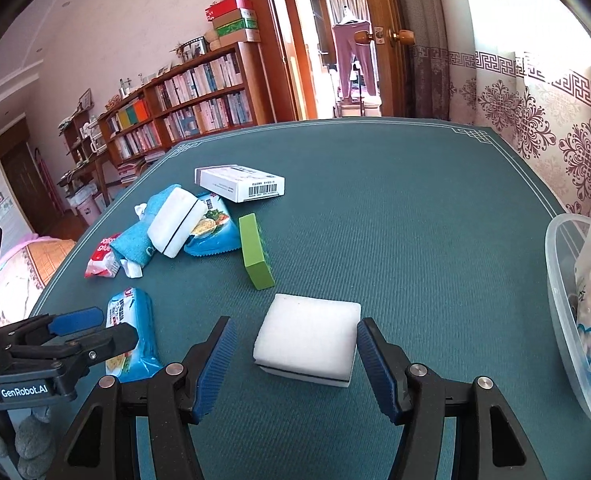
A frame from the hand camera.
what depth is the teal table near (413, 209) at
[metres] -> Estimated at 0.214 m.
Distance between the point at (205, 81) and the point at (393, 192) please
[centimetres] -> About 149.6 cm, straight-line.
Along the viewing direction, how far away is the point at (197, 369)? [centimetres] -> Estimated at 7.2 cm.
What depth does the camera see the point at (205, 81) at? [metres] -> Roughly 1.205 m.
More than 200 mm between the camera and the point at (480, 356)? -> No
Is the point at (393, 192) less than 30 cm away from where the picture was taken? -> Yes
